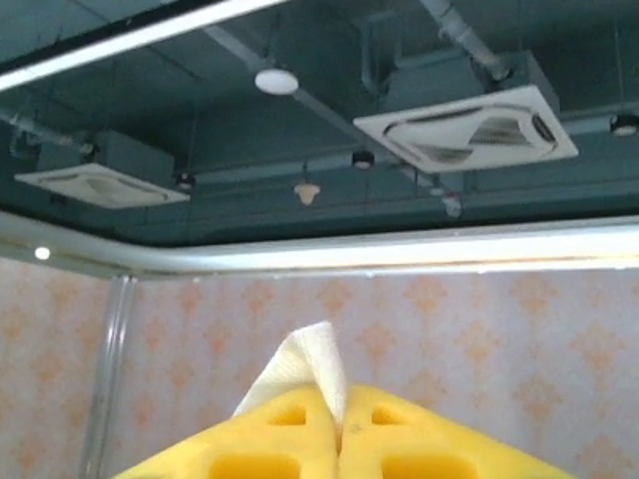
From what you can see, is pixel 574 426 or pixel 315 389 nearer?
pixel 315 389

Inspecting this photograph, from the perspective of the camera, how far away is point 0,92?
396.2 cm

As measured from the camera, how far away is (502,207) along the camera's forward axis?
410.7 cm

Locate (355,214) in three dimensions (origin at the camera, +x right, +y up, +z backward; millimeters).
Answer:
(268, 196, -4621)

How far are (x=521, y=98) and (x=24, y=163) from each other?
3.904m

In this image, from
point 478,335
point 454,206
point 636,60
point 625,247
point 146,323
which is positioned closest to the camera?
point 478,335

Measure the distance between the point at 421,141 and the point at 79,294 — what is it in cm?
249.3

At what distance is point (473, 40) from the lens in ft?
8.299

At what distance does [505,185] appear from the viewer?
398.2 centimetres

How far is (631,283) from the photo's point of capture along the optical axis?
70.0 cm

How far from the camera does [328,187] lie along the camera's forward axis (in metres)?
4.737

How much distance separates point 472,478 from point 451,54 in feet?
9.879

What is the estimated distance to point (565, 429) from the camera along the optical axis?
71.1cm

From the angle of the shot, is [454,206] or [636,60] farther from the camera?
[454,206]

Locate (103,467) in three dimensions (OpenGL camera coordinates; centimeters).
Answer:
(-35.5, -37.3, -106.8)

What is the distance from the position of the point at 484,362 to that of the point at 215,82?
12.670 feet

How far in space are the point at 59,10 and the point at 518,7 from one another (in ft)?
8.216

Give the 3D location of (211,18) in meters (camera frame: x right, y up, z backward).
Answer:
(-0.383, 0.783, -2.135)

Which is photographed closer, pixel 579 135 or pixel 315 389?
pixel 315 389

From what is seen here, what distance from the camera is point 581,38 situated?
331.9cm

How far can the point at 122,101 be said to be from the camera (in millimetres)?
4614

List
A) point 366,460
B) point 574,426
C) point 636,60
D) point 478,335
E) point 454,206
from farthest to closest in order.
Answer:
point 454,206
point 636,60
point 478,335
point 574,426
point 366,460

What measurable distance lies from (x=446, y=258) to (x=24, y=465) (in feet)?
11.281
